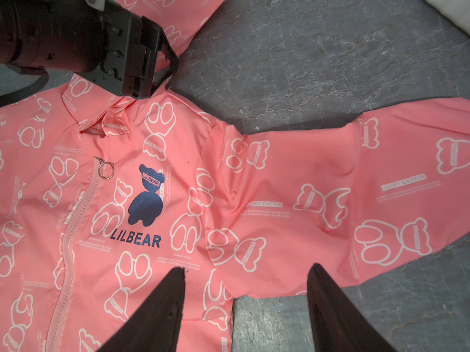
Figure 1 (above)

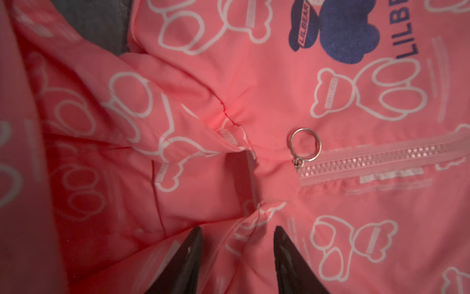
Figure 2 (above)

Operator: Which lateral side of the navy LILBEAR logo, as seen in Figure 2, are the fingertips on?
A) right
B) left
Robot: B) left
